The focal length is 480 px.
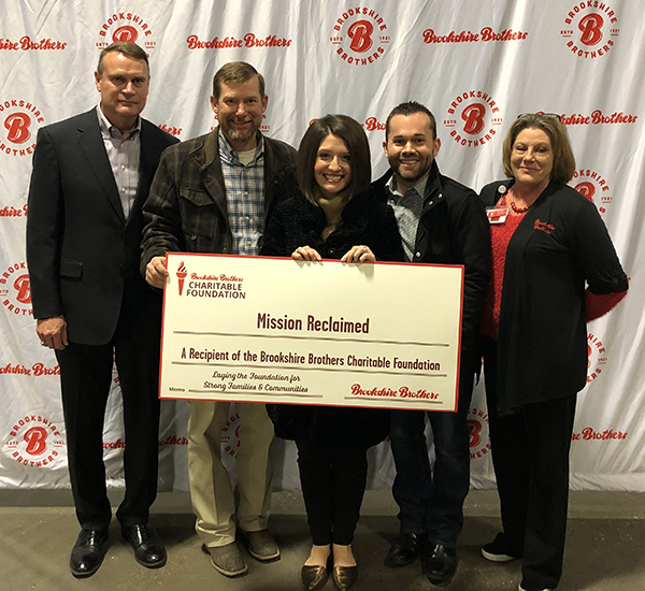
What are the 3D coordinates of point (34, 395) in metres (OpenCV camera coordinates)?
(-1.42, 0.50, 2.40)

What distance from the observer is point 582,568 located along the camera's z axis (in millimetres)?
1851

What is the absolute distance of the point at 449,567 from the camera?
1.77m

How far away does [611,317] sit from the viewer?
2312mm

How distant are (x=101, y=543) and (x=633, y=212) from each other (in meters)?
2.68

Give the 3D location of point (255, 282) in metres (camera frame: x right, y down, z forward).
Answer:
(-0.20, -0.04, 1.45)

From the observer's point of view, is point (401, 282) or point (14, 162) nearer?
point (401, 282)

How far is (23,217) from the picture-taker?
2.28 metres

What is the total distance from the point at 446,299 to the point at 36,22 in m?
2.18

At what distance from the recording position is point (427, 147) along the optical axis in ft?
5.05

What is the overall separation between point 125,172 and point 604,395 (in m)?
2.39

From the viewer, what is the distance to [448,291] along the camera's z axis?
55.7 inches

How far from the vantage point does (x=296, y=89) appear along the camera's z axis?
7.17 ft

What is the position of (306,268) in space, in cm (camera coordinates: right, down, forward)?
(-5, -8, 143)

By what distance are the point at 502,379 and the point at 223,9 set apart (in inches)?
76.5

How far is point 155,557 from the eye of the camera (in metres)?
1.84

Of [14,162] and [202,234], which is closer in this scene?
[202,234]

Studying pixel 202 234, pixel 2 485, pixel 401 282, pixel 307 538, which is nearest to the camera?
pixel 401 282

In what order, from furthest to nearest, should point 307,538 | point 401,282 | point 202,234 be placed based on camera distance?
1. point 307,538
2. point 202,234
3. point 401,282

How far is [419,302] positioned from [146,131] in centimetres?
120

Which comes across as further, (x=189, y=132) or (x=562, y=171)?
(x=189, y=132)

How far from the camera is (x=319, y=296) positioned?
144cm

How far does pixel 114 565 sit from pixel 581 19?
296 cm
